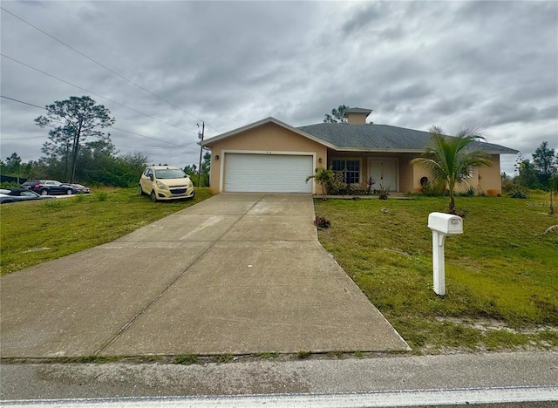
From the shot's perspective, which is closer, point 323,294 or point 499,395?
point 499,395

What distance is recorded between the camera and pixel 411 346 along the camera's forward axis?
2.33 metres

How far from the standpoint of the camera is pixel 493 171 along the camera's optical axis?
1466 cm

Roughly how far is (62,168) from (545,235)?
55.2 meters

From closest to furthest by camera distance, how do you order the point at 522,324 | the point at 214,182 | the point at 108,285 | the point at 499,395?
1. the point at 499,395
2. the point at 522,324
3. the point at 108,285
4. the point at 214,182

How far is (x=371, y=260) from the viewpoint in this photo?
4730 millimetres

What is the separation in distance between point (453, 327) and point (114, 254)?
5.83 metres

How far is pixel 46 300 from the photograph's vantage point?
3.42 meters

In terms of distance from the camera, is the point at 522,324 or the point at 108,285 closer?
the point at 522,324

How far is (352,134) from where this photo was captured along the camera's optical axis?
1652 centimetres

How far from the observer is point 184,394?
73.0 inches

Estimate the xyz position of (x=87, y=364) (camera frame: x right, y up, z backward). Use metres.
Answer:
(-1.64, -1.38, -2.21)

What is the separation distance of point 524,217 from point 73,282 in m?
12.5

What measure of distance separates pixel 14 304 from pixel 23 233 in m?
5.91

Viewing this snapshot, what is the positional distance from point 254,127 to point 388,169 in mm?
8644

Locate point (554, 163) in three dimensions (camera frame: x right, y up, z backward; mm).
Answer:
(43334, 6367, -40625)

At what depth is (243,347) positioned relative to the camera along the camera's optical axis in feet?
7.75

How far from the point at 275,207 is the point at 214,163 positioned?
5330 mm

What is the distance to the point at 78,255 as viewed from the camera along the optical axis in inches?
210

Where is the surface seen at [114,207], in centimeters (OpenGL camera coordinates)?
(-684, -13, -1077)

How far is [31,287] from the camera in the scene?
3848mm

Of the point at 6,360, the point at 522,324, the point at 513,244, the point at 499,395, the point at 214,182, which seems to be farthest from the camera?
the point at 214,182

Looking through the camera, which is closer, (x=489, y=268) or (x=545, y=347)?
(x=545, y=347)
